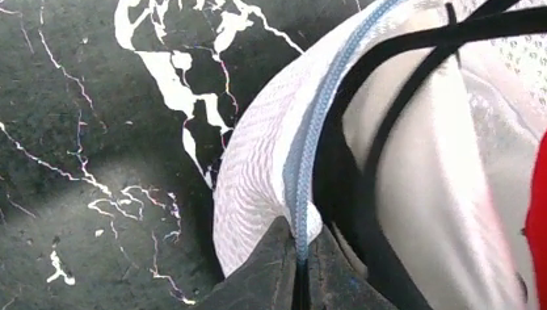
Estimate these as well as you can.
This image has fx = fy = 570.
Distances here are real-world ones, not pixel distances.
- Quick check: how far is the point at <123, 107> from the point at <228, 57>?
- 4.6 cm
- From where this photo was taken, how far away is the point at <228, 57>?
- 23.0 cm
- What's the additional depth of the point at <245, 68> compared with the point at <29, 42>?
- 3.8 cm
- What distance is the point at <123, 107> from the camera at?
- 21.6 cm
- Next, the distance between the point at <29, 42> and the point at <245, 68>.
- 8.1 cm
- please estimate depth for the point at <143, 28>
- 21.2 cm
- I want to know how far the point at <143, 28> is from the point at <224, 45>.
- 3.3 cm
